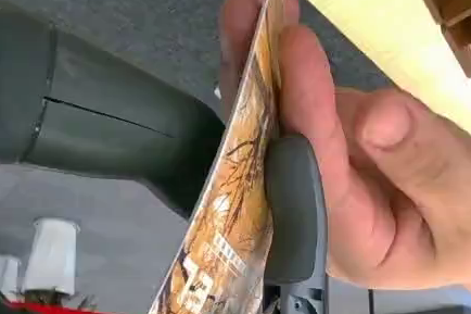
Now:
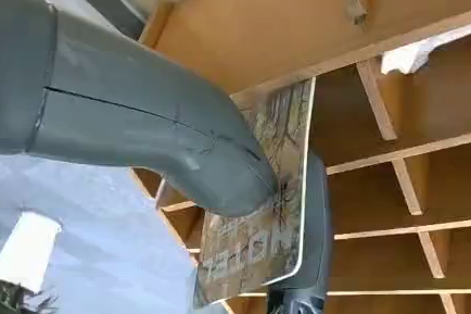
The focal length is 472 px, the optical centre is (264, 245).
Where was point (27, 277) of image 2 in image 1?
[58, 282]
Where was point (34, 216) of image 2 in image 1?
[51, 222]
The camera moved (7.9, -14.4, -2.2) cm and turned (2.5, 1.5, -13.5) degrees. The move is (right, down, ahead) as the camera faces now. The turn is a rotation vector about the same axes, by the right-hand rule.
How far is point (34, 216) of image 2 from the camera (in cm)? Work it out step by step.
Match in image 1: (51, 222)
Lens distortion: small
With the camera's turn undone = (51, 222) rotated by (-2.5, -1.5, 13.5) degrees = (46, 191)
Parallax in y = 191 - 216 = -25 px
Pixels from centre = 191 - 245 = -54 px
Depth = (focal length · move down - pixels from centre · move ahead) / parallax = (472 · (-14.4) - (-54) · (-2.2)) / (-25) = (-6796.8 - 118.8) / (-25) = -6915.6 / (-25) = 276.6 cm
